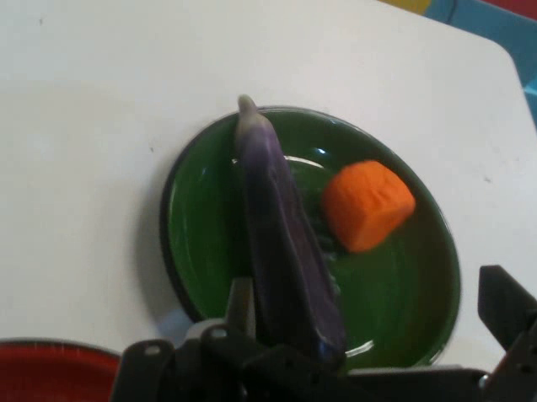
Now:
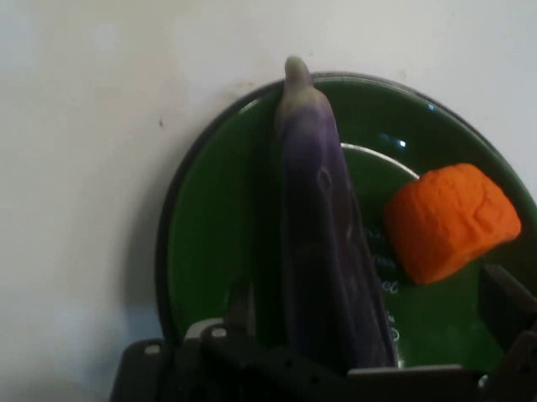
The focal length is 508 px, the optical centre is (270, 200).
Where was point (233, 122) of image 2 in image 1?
[204, 142]
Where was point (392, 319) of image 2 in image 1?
[333, 278]
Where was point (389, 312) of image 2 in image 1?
[330, 272]
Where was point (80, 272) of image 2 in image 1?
[102, 250]
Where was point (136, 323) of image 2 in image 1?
[145, 283]
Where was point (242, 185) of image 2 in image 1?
[214, 187]
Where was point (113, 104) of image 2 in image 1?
[115, 136]
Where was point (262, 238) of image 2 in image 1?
[232, 223]
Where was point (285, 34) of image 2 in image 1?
[236, 83]
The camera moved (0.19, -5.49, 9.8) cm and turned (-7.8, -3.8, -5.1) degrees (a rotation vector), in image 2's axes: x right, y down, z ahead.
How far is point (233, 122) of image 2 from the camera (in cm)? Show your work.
In image 1: (204, 142)
Lens distortion: small
Without the rotation = (204, 142) rotated by (7.8, 3.8, 5.1) degrees = (245, 67)
Parallax in y = 67 - 122 = -55 px
Pixels from centre = 67 - 200 = -133 px
Depth = (focal length · move down - pixels from centre · move ahead) / parallax = (508 · (-5.49) - (-133) · 9.8) / (-55) = (-2788.92 - (-1303.4)) / (-55) = -1485.52 / (-55) = 27.0 cm
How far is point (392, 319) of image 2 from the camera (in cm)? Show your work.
In image 1: (333, 278)
Lens distortion: small
Without the rotation = (333, 278) rotated by (7.8, 3.8, 5.1) degrees = (362, 215)
Parallax in y = 215 - 319 = -104 px
Pixels from centre = 215 - 200 = 15 px
Depth = (focal length · move down - pixels from centre · move ahead) / parallax = (508 · (-5.49) - 15 · 9.8) / (-104) = (-2788.92 - 147) / (-104) = -2935.92 / (-104) = 28.2 cm
